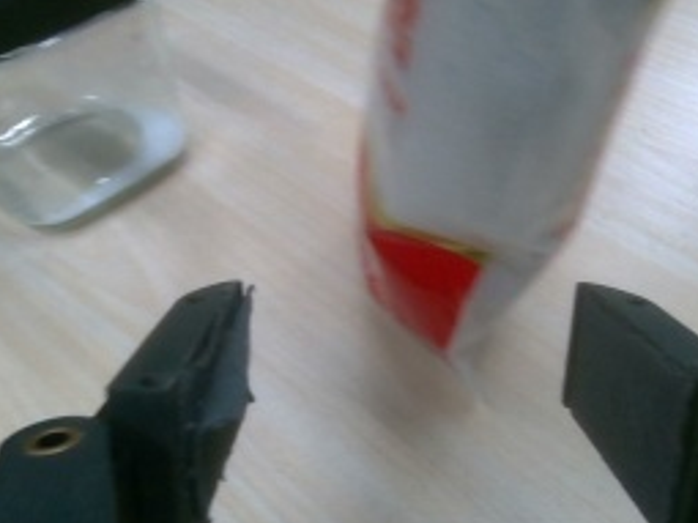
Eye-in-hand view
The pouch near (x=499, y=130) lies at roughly 0.104 m from the camera.
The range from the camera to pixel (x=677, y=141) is 0.249 m.
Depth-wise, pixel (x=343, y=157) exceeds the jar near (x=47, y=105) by 0.053 m.
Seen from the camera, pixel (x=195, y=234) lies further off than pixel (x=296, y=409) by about 0.045 m.
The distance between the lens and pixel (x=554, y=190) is 0.113 m.
